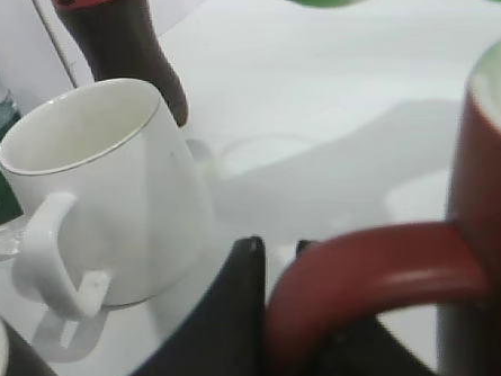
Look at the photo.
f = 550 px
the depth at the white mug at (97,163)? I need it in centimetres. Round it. 24 cm
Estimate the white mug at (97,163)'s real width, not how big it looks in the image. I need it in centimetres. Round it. 9 cm
